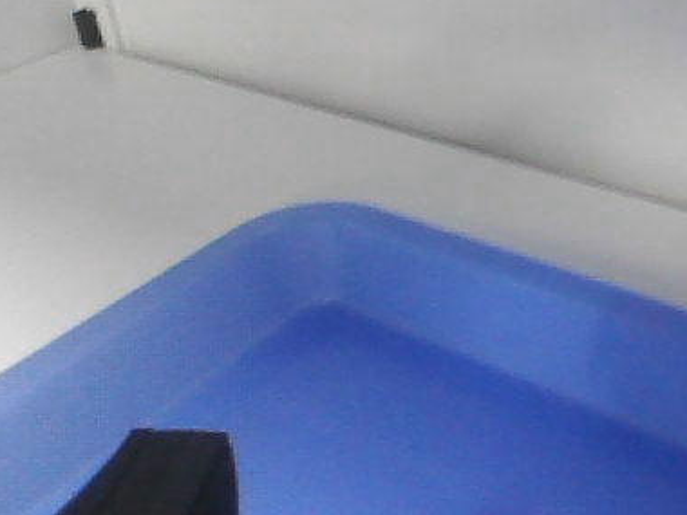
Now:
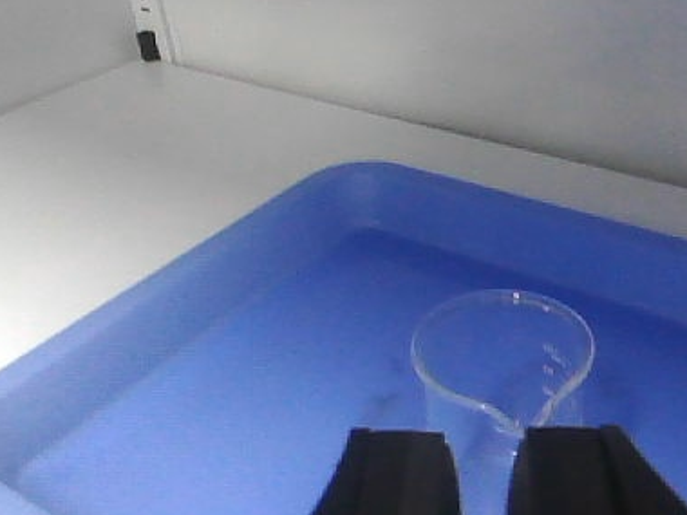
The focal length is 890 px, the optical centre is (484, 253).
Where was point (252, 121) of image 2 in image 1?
[201, 131]
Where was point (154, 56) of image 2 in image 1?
[95, 43]
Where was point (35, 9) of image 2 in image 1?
out of view
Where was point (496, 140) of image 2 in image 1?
[528, 162]
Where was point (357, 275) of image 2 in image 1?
[303, 387]
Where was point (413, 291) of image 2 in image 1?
[385, 421]
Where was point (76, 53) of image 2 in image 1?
out of view
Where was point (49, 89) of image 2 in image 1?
out of view
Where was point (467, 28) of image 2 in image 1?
[489, 5]
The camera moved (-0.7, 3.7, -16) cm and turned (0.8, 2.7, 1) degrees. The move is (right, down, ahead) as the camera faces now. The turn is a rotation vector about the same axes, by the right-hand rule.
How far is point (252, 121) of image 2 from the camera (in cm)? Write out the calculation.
Same point in image 1: (201, 131)
Lens distortion: small
With the camera's turn undone = (201, 131) rotated by (-0.8, -2.7, -1) degrees = (153, 147)
Parallax in x = 153 − 252 = -99 px
Pixels from centre = 153 − 484 = -331 px
Depth = (focal length × move right − pixels from centre × move ahead) / parallax = (890 × (-0.7) − (-331) × (-16)) / (-99) = (-623 − 5296) / (-99) = -5919 / (-99) = 59.8 cm
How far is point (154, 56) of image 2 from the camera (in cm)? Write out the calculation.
Same point in image 1: (95, 43)
Lens distortion: small
With the camera's turn undone = (95, 43) rotated by (-0.8, -2.7, -1) degrees = (42, 59)
Parallax in x = 42 − 154 = -112 px
Pixels from centre = 42 − 484 = -442 px
Depth = (focal length × move right − pixels from centre × move ahead) / parallax = (890 × (-0.7) − (-442) × (-16)) / (-112) = (-623 − 7072) / (-112) = -7695 / (-112) = 68.7 cm
